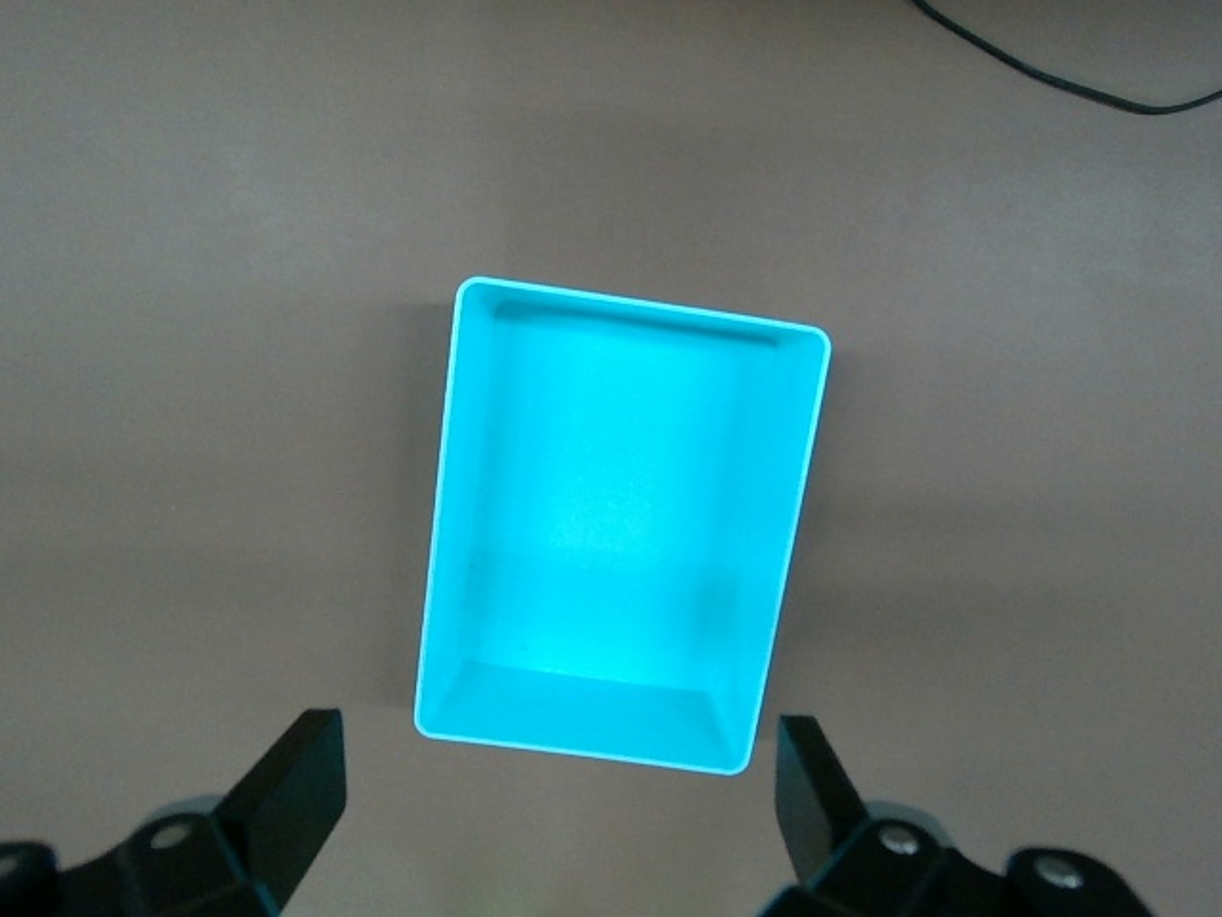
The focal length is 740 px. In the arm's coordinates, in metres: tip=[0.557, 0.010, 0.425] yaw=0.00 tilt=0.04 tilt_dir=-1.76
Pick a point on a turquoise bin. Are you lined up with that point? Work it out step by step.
Turquoise bin: at (631, 438)
Where the gripper would land: (600, 453)
Gap right in the picture ≈ 0.023 m
Gap up in the picture ≈ 0.011 m
Picture right, in the arm's axes = (cos(yaw), sin(yaw)) = (cos(0.00), sin(0.00)) = (1.000, 0.000)
Picture up, in the arm's axes = (-sin(yaw), cos(yaw)) = (0.000, 1.000)
Move = gap right · picture right + gap up · picture up = 0.023 · (1.000, 0.000) + 0.011 · (0.000, 1.000) = (0.023, 0.011) m
New position = tip + move = (0.557, 0.010) + (0.023, 0.011) = (0.580, 0.021) m
Length of the move = √(0.023² + 0.011²) = 0.025 m
Lined up (within 0.02 m)? 0.025 ≥ 0.02, so no
